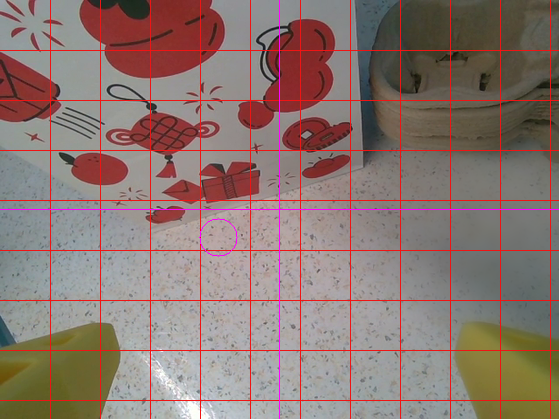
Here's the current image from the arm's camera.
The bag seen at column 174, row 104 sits 0.151 m from the gripper's fingertips.
